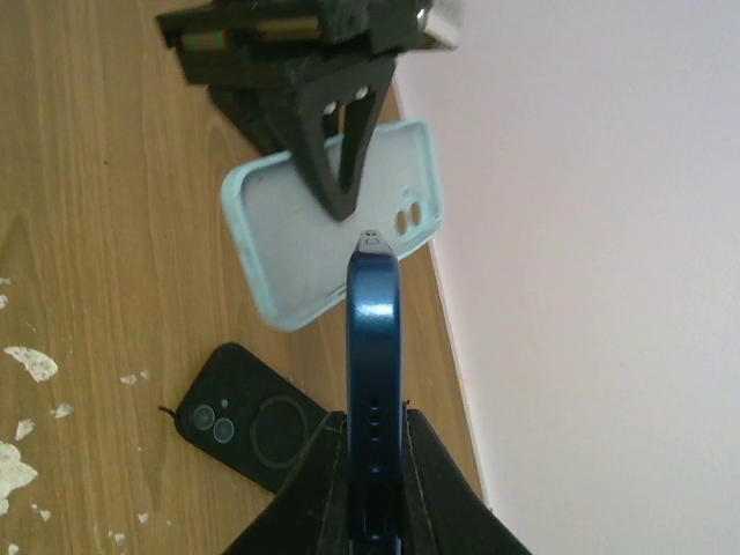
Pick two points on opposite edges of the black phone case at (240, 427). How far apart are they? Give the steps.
Real size ≈ 7.4 cm
Edge pixels: (220, 460), (275, 374)
Apparent size = √((275 - 220)² + (460 - 374)²) = 102 px
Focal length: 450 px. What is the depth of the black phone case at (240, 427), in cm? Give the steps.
Depth = focal length · real size / apparent size = 450 · 7.4 / 102 = 32.6 cm
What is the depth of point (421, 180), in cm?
28.3
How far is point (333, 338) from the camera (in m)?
0.428
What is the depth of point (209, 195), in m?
0.366
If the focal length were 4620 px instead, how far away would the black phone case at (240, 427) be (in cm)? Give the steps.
Depth = focal length · real size / apparent size = 4620 · 7.4 / 102 = 335.2 cm
